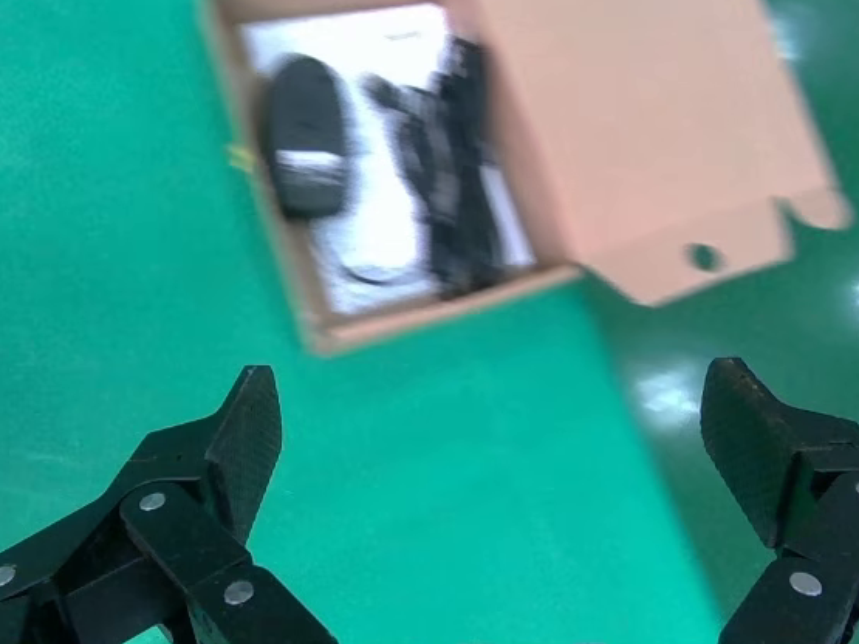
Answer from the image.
Longest side of the black mouse — how long in millimeters? Use a full sentence.
At its longest, the black mouse measures roughly 111 mm.
Edge to edge, how wide is the black mouse in millimeters? Use a full sentence.
Measured across, the black mouse comes to 54 mm.
depth of the black mouse
Use millimeters. Use a full sentence.
Relative to the camera, the black mouse sits at a depth of 434 mm.
